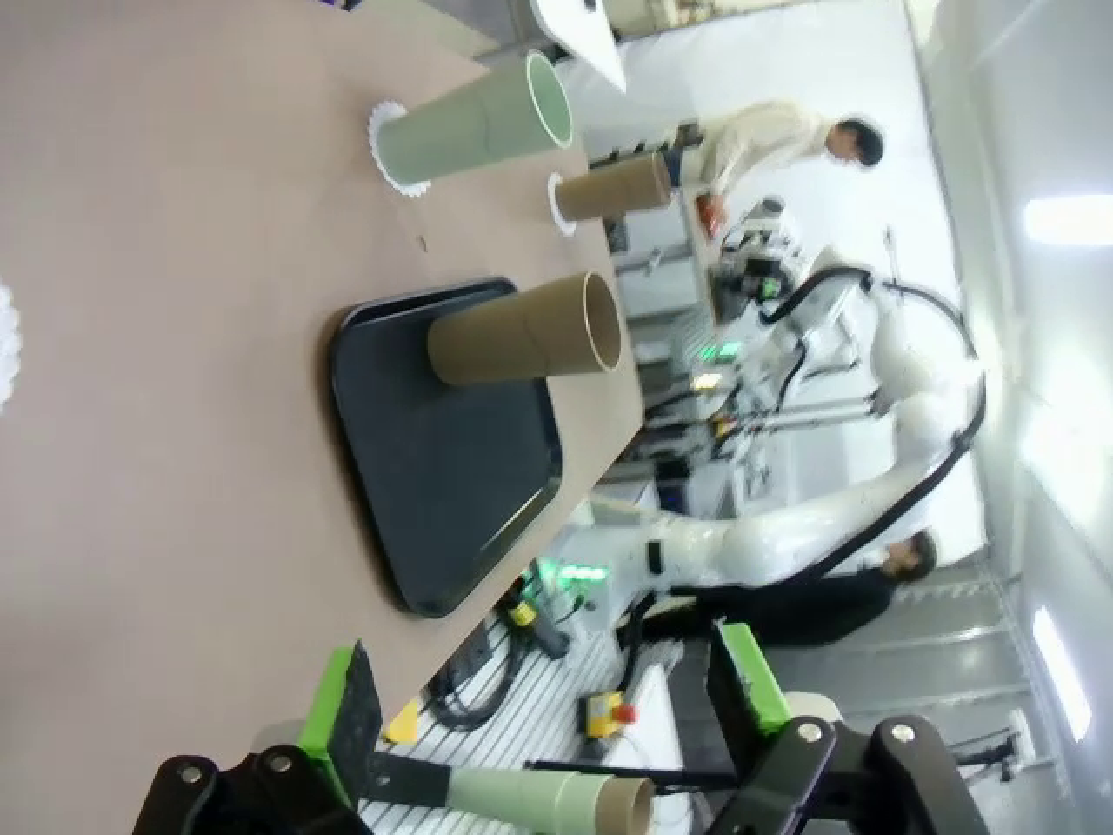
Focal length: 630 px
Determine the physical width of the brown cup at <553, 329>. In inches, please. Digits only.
2.8
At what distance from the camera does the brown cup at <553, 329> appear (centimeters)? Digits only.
48.9
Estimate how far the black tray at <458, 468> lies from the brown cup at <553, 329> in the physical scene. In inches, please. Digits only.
6.7
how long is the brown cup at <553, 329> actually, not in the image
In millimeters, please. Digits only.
170
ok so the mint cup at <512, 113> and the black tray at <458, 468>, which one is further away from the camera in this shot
black tray
